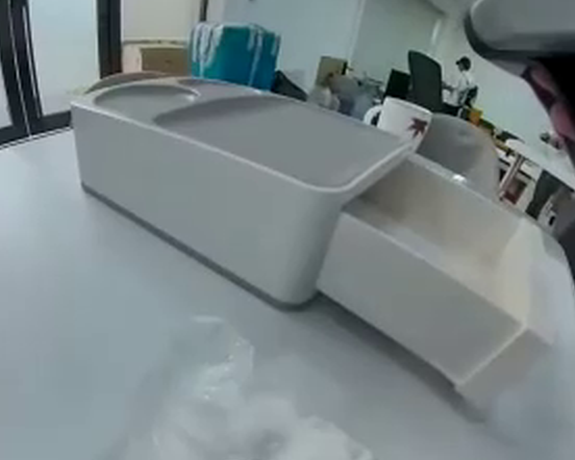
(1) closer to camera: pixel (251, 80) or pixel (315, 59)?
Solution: Pixel (251, 80)
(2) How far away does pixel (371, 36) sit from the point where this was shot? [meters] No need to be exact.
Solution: 4.2 m
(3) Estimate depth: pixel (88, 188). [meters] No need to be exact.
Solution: 0.3 m
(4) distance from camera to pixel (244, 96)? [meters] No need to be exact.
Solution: 0.3 m
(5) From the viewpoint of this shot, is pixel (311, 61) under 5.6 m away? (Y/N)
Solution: Y
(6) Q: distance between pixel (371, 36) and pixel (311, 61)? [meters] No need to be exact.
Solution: 1.2 m
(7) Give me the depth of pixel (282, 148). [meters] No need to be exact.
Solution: 0.2 m
